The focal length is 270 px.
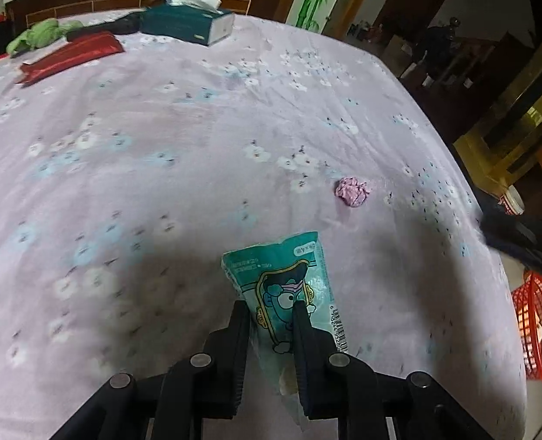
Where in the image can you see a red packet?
(70,55)

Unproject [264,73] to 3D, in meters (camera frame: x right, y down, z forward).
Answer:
(-0.009, -0.211, 0.344)

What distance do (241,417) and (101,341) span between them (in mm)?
99

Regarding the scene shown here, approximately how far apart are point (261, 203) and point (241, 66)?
24.6 centimetres

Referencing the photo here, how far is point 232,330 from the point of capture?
0.09 m

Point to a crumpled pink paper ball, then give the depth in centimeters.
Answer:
(351, 192), 25.5 centimeters

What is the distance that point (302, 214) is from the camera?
0.735 ft

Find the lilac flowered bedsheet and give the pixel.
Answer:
(141, 159)

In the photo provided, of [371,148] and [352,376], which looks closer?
[352,376]

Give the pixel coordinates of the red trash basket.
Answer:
[538, 326]

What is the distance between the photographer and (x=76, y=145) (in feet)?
0.65

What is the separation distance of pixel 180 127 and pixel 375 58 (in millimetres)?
597

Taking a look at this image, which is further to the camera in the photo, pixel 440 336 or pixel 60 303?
pixel 440 336

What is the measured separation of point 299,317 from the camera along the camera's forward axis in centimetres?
10.3

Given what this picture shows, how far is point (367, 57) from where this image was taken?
1.821 feet

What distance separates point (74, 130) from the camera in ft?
0.68

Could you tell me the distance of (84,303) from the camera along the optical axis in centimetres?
13.8

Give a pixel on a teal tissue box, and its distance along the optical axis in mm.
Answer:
(187, 25), 331 mm

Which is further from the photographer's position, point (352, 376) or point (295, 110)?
point (295, 110)

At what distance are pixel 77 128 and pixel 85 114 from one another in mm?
22

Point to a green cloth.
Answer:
[39,36]

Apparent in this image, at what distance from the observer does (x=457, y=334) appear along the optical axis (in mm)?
202

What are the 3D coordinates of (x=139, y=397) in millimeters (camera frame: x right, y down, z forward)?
(-40, 53, 60)
